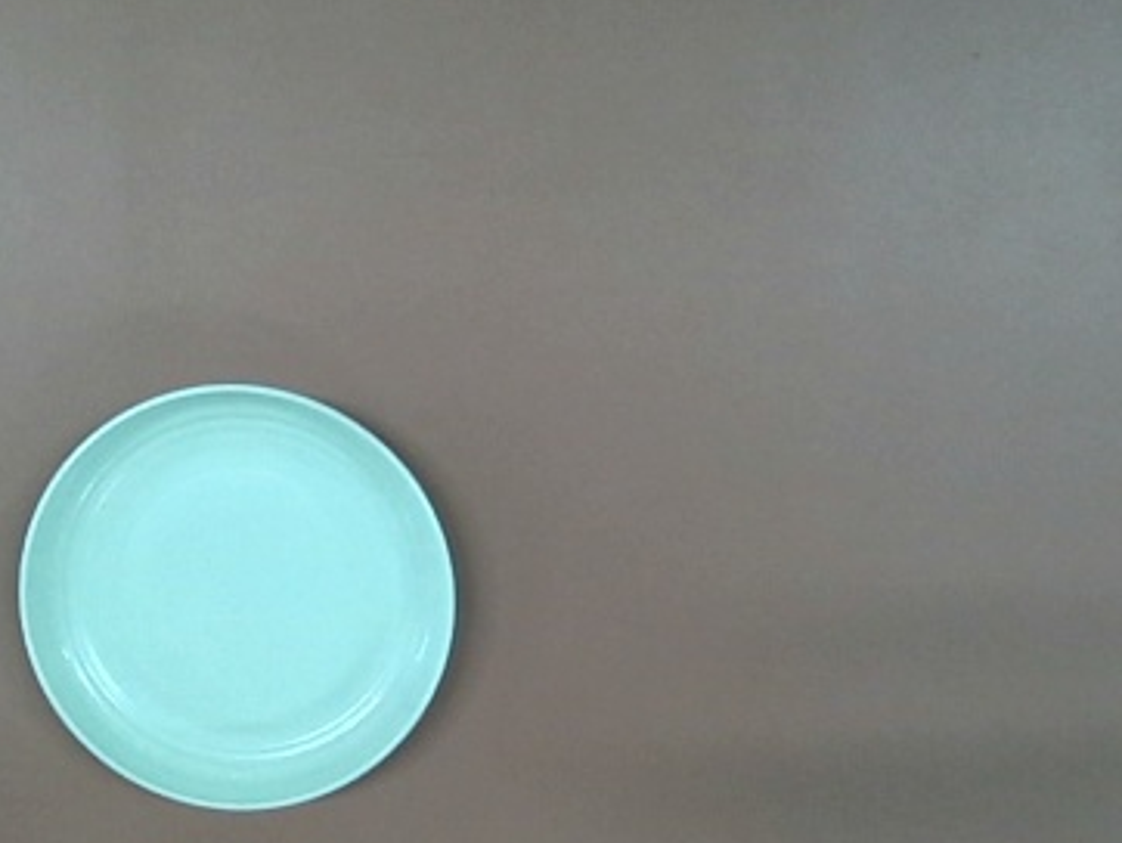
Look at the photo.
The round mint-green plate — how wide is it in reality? Roughly 19.9 cm.
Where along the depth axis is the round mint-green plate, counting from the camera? About 56.0 cm.
